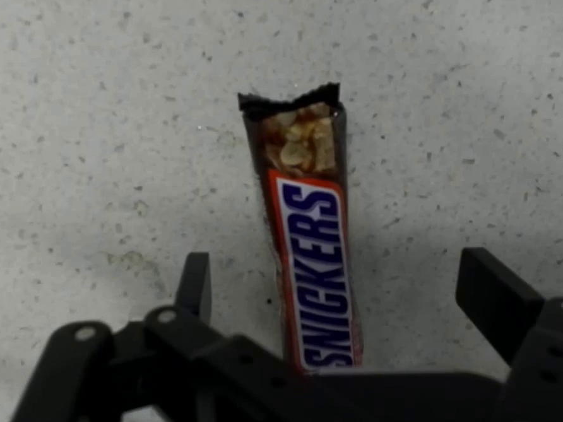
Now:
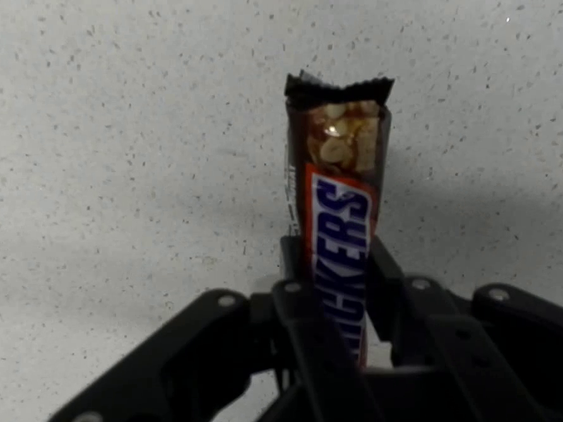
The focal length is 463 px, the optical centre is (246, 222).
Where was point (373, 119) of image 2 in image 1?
moved
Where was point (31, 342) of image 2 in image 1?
out of view
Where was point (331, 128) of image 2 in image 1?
moved
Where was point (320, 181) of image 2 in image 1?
moved
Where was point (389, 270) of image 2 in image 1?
on the gripper
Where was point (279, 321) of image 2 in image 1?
on the gripper
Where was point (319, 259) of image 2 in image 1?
moved
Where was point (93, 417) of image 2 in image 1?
on the gripper
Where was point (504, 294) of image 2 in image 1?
on the gripper
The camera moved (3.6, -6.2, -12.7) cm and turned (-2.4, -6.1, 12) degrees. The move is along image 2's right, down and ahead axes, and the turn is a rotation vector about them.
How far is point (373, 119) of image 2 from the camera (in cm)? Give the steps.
Same point in image 1: it moved, so can't triangulate
Depth by eye ≈ 14.1 cm
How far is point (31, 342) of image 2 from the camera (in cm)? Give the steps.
Same point in image 1: out of view, so can't triangulate
Depth by eye ≈ 32.8 cm
